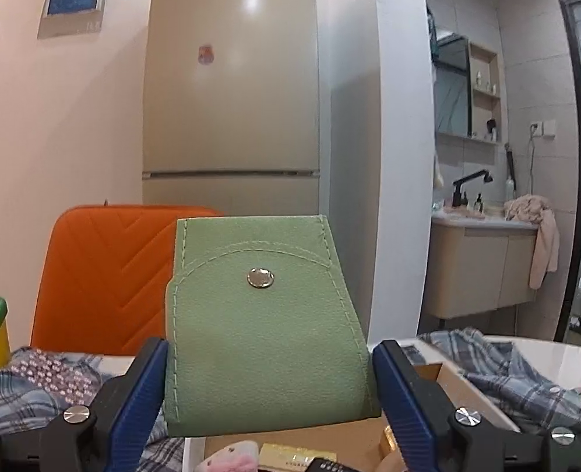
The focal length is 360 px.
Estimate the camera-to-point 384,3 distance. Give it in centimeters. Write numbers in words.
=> one hundred twelve centimetres
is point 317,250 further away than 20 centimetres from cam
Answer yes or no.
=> no
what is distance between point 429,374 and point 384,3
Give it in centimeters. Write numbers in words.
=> one hundred thirty-two centimetres
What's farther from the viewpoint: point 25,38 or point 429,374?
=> point 25,38
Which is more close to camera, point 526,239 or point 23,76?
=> point 23,76
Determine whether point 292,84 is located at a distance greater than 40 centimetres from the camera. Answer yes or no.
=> yes
